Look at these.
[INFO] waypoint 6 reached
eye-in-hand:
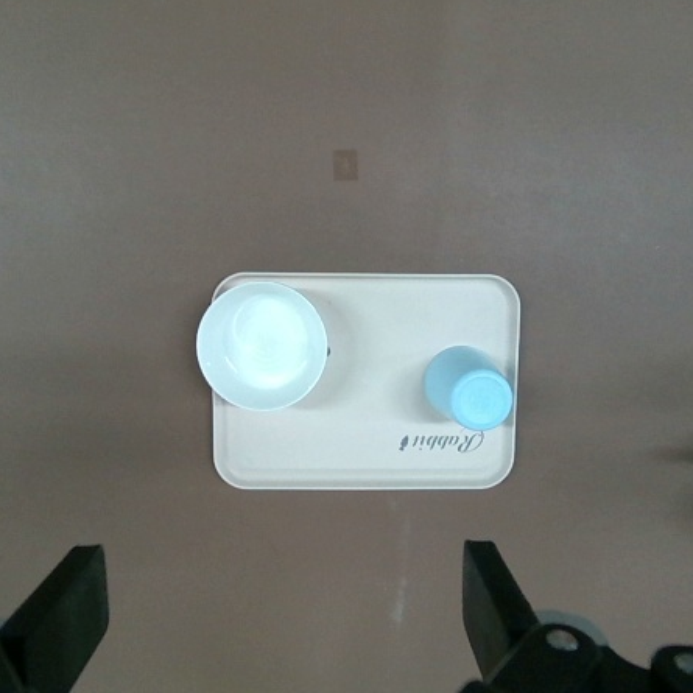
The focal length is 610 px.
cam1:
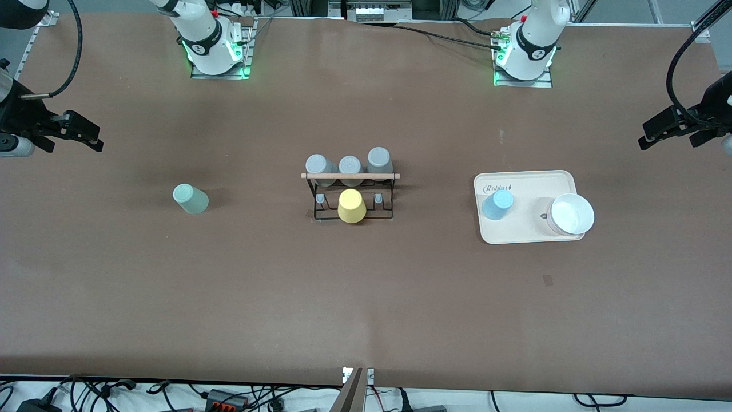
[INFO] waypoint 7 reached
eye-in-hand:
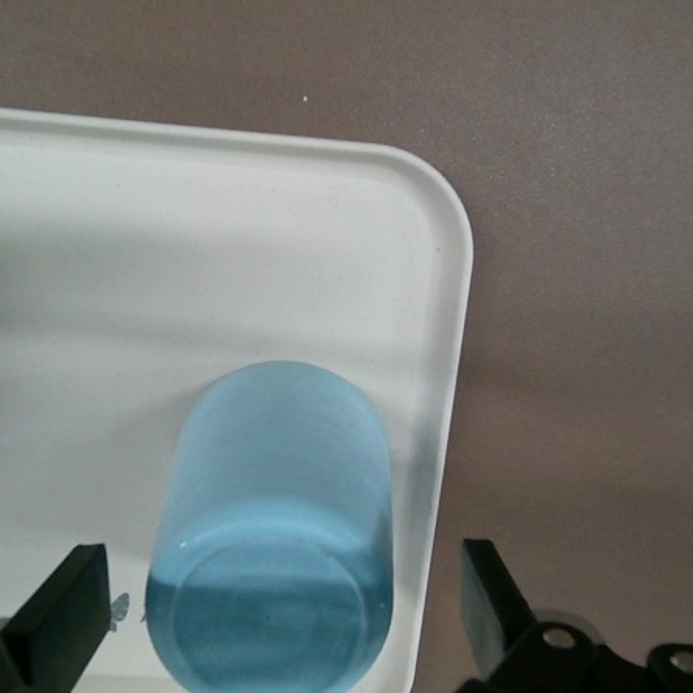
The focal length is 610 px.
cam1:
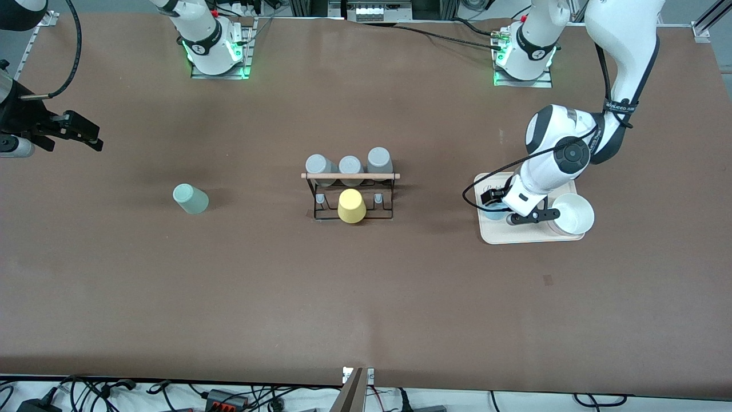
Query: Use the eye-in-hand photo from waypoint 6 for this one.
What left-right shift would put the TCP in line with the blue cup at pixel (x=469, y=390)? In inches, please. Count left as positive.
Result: -5.3
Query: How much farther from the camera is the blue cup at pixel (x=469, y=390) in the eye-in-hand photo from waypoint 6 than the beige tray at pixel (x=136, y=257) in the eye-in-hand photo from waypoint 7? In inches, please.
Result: 13.0
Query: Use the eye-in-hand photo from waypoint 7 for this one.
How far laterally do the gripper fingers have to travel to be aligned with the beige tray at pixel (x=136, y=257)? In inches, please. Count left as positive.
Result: +2.0
